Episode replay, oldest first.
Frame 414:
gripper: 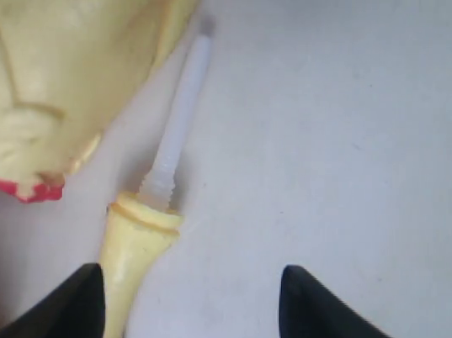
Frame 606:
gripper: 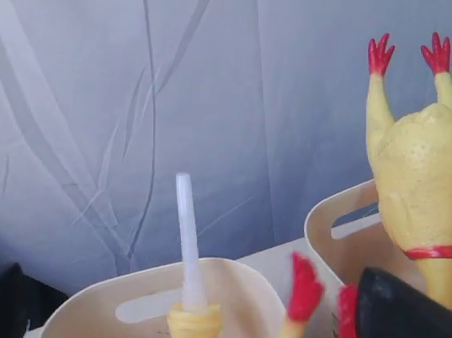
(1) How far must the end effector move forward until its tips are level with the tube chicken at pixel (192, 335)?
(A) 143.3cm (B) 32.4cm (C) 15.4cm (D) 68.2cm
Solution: (C) 15.4cm
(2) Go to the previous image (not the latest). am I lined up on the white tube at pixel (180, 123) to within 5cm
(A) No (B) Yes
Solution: (B) Yes
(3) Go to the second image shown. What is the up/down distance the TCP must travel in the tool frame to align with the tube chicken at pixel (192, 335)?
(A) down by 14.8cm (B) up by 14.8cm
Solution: (A) down by 14.8cm
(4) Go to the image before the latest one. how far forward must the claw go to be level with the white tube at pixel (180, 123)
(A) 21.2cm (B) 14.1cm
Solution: (B) 14.1cm
